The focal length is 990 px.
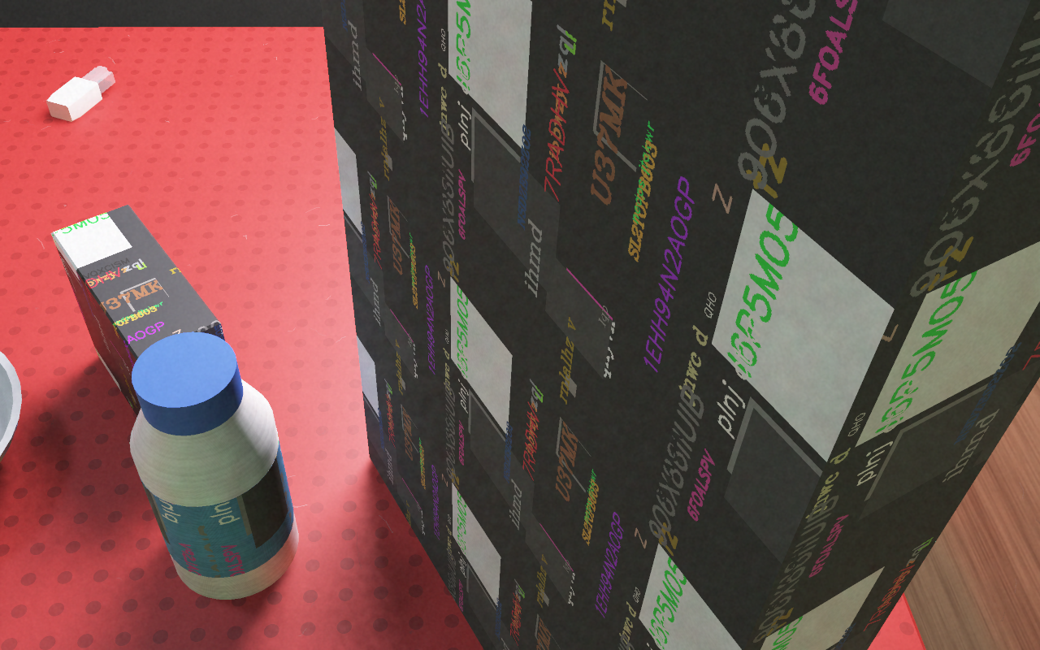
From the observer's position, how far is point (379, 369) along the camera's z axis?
330mm

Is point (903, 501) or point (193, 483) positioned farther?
point (193, 483)

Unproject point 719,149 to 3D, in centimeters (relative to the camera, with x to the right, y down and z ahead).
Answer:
(2.7, -2.3, 13.2)

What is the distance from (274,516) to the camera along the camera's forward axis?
1.085 feet

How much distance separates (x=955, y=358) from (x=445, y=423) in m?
0.17

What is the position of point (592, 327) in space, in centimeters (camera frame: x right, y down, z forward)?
(1.3, 0.1, 18.2)

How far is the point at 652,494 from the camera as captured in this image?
0.605ft

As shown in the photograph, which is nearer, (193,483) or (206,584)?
(193,483)

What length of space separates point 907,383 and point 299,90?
0.50 metres

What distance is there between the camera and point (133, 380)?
0.948 ft

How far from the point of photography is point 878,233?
0.368ft

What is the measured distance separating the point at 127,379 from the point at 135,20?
0.42 meters

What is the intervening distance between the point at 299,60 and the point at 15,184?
0.583 feet

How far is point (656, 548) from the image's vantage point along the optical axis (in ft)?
0.63

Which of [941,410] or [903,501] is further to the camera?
[903,501]

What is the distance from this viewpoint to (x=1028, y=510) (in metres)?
0.32

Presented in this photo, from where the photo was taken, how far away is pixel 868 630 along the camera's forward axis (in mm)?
217

